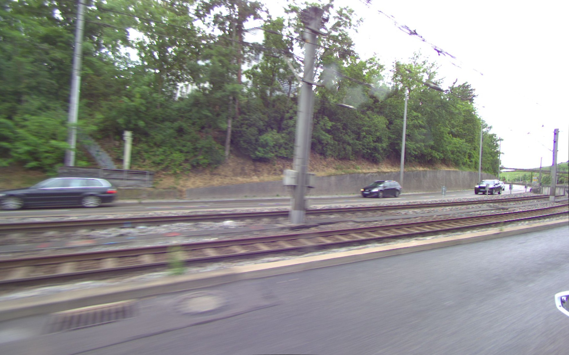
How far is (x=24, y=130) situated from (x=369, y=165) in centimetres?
2825

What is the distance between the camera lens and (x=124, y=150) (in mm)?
17171

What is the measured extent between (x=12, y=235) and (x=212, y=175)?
46.1 ft

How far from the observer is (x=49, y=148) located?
52.4 feet

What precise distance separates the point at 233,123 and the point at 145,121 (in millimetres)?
6500

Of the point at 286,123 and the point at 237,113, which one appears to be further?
the point at 286,123

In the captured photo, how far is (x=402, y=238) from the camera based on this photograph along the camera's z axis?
692 cm

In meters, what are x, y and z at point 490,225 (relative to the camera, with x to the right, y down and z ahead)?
(6.41, 1.38, 9.17)

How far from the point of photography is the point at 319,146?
28876 mm

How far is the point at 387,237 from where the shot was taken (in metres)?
7.57

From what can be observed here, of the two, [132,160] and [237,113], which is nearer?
[132,160]

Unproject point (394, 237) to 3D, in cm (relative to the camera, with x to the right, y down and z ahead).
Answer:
(280, 145, 762)

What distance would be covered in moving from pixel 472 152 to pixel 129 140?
206 ft

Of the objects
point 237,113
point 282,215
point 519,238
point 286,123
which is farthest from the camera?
point 286,123

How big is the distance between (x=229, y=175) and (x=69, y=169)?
9.38 metres

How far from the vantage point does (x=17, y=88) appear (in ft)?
52.7

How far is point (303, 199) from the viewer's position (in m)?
9.85

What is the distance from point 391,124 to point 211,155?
24430 mm

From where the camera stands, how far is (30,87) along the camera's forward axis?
16562mm

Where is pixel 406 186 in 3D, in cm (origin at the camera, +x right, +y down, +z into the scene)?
(1403, 80, 3423)

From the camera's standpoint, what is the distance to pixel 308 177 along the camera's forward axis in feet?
32.3

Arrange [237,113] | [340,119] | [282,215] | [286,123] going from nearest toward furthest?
[282,215], [237,113], [286,123], [340,119]

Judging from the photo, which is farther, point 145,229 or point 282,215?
point 282,215
